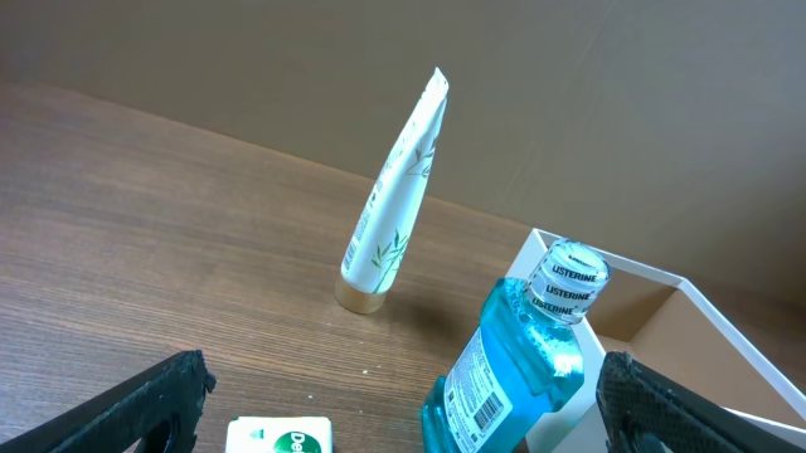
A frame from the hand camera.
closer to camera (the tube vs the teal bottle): the teal bottle
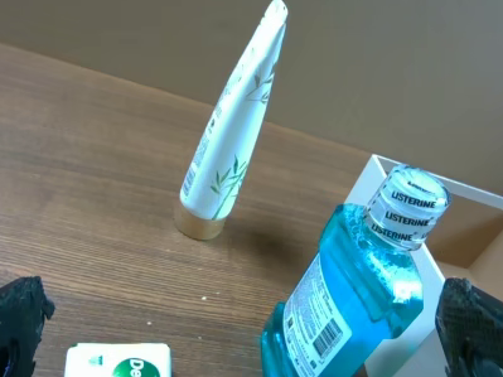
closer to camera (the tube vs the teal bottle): the teal bottle
